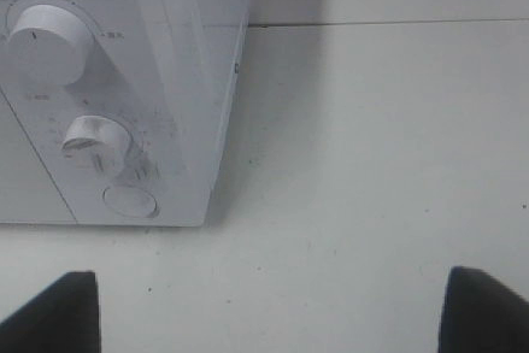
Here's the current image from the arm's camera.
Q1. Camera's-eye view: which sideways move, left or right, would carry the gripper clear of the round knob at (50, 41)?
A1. right

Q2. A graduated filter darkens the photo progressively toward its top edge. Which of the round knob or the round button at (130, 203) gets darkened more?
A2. the round knob

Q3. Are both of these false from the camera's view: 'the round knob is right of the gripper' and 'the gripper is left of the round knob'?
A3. yes

